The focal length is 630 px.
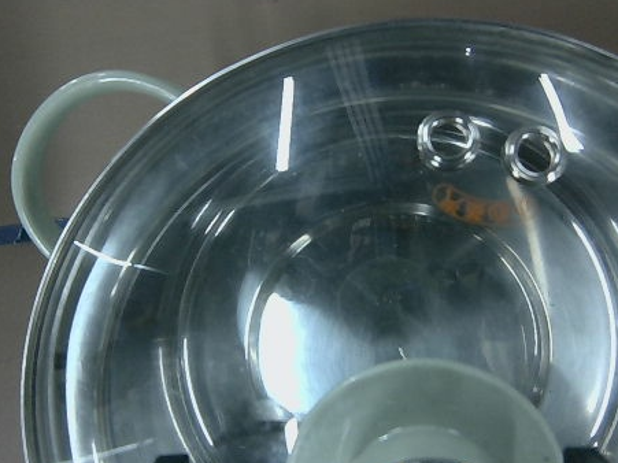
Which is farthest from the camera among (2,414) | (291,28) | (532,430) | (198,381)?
(2,414)

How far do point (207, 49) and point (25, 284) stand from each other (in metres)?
0.15

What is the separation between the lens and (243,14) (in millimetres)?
310

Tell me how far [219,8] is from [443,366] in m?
0.22

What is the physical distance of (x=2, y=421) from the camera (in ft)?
1.14

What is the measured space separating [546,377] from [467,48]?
0.15 metres

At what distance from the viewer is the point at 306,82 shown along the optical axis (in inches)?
7.55

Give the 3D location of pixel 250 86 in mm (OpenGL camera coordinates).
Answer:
(-18, 43, -190)

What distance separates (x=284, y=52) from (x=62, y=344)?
11.5 cm

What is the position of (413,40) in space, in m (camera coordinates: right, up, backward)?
(0.030, 0.055, -0.181)

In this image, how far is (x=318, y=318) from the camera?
0.860 ft

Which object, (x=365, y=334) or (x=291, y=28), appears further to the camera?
(x=291, y=28)

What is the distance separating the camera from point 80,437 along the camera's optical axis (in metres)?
0.21

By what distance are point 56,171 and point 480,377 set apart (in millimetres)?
248

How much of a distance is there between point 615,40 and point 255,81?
198 millimetres

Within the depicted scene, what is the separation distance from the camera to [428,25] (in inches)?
6.96

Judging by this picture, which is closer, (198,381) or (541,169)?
(541,169)

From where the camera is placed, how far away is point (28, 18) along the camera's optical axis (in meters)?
0.32

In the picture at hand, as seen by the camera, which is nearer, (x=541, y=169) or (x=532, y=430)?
(x=532, y=430)

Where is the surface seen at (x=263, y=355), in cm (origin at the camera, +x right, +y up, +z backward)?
(-1.9, -5.1, -26.3)

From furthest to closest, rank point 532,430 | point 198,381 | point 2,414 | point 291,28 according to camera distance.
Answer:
point 2,414 > point 291,28 > point 198,381 > point 532,430

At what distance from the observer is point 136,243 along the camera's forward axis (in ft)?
0.68

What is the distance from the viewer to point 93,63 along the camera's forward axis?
1.049ft
